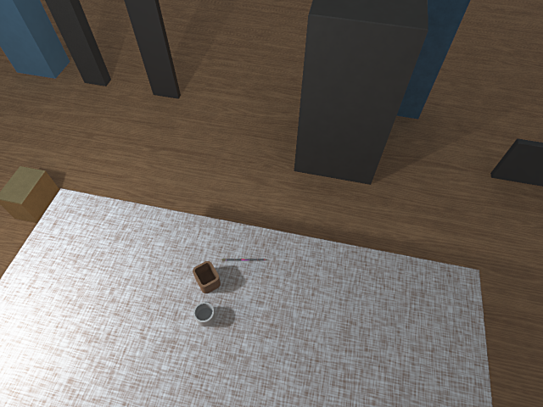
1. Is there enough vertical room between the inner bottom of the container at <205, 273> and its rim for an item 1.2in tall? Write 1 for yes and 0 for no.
1
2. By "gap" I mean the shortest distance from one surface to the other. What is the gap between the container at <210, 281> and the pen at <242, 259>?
about 1.5in
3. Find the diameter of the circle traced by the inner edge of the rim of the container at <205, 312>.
about 1.9in
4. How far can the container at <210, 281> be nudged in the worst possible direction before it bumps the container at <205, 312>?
about 1.6in
